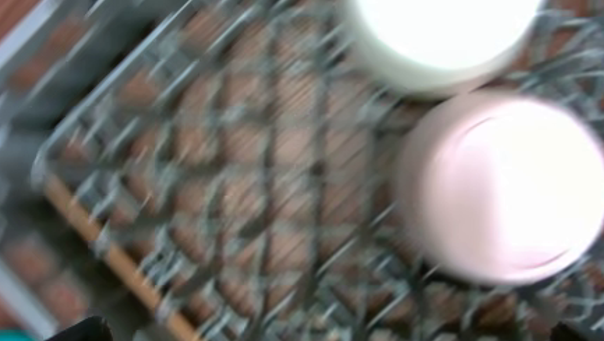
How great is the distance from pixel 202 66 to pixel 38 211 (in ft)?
0.503

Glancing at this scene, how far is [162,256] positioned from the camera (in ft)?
1.119

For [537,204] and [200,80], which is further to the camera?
[200,80]

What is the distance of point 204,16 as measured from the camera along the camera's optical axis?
33.0 cm

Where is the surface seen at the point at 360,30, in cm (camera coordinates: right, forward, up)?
(3.3, 25.2, 7.8)

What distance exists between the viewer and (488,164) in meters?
0.224

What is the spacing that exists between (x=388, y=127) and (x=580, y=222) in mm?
139

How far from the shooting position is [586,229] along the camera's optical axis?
0.733 feet

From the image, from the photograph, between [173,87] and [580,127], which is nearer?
[580,127]

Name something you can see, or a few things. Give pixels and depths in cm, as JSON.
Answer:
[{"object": "dish rack", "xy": [237, 193], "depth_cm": 34.0}]

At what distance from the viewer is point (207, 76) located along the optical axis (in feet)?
1.106

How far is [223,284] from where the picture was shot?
0.339 meters

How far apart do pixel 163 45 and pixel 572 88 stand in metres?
0.290

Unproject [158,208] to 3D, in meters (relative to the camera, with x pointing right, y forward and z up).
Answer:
(-0.107, 0.344, -0.029)

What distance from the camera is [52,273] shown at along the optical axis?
11.46 inches

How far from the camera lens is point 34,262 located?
28.8cm

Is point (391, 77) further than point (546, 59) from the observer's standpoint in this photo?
No

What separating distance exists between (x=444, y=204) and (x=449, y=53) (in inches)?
3.09
